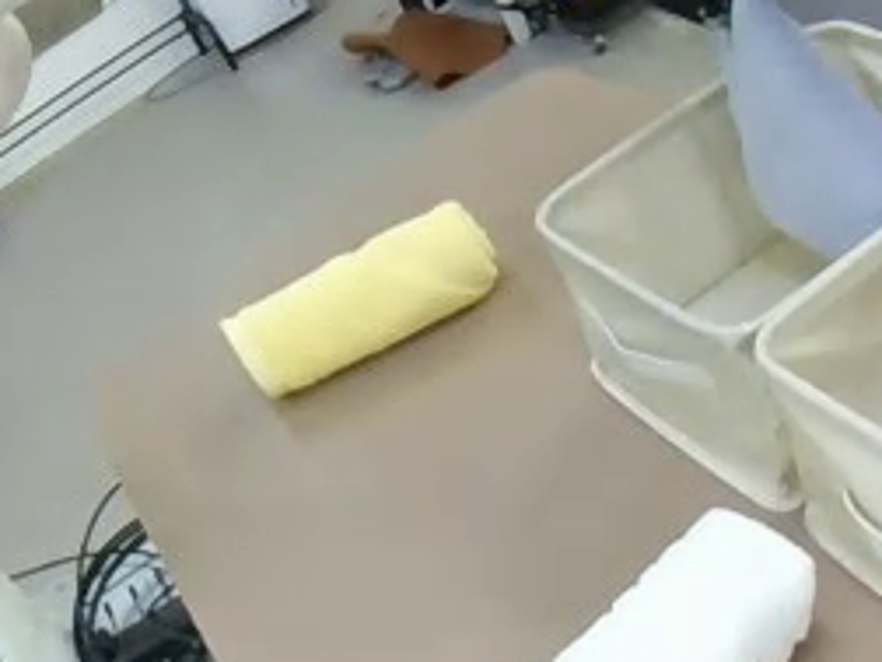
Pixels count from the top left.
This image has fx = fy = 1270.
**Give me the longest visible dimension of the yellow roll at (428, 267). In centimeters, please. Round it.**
I'd say 21 cm.

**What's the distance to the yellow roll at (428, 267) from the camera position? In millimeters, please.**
Depth: 969 mm.

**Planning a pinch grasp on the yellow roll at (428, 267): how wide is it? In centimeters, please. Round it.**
About 8 cm across.

